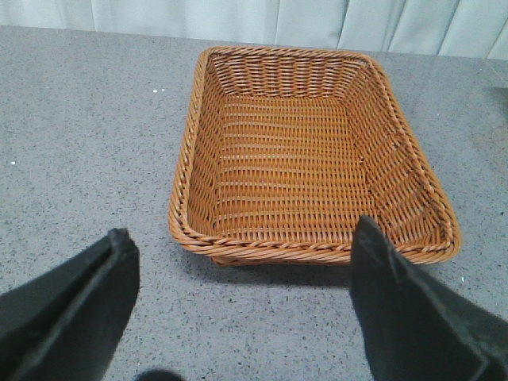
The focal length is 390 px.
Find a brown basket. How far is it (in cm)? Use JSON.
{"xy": [300, 146], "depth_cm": 47.1}
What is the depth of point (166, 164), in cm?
44.9
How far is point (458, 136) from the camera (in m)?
0.535
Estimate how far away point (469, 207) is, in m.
0.434
